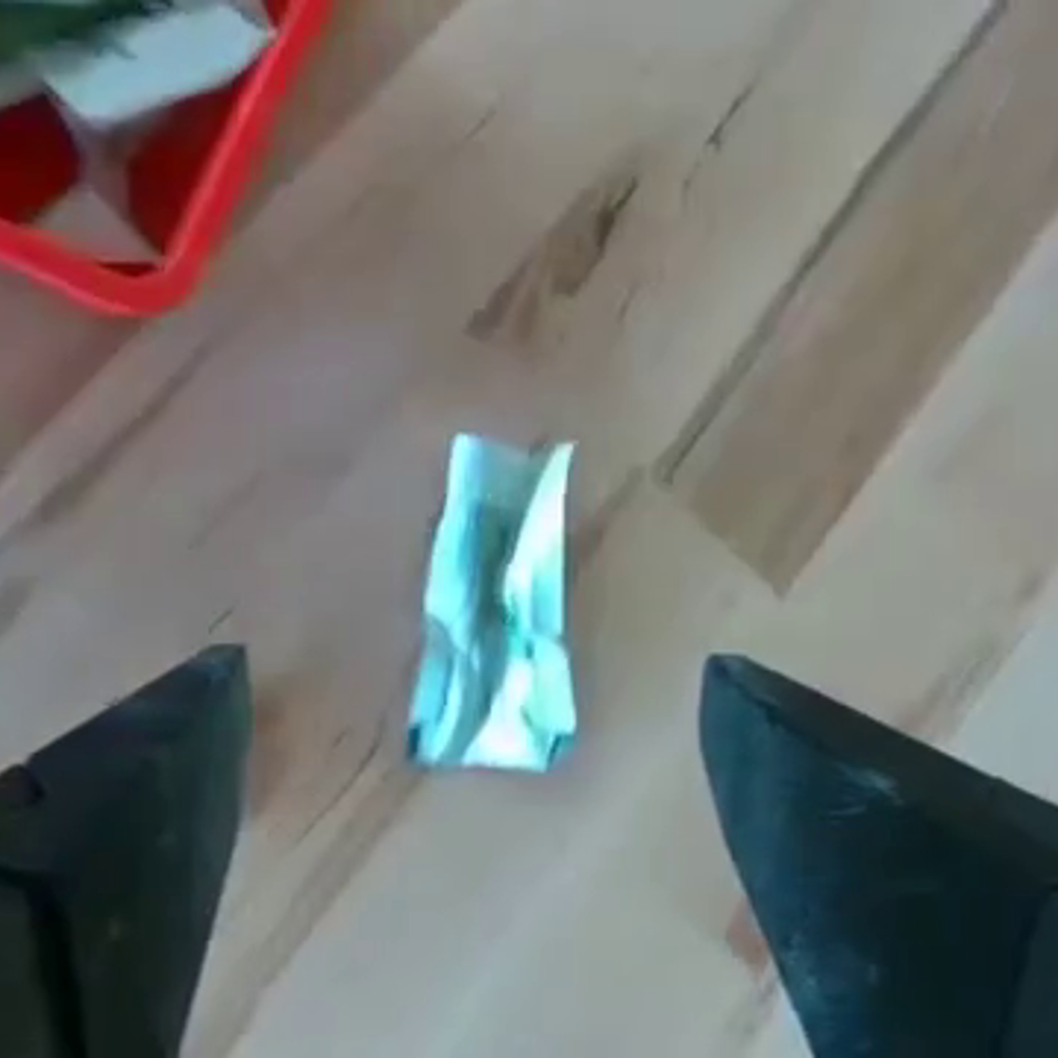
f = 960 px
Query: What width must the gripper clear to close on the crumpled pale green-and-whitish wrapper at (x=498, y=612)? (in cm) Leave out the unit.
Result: 2.9
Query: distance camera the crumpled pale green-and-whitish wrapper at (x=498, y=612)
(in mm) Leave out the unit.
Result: 185
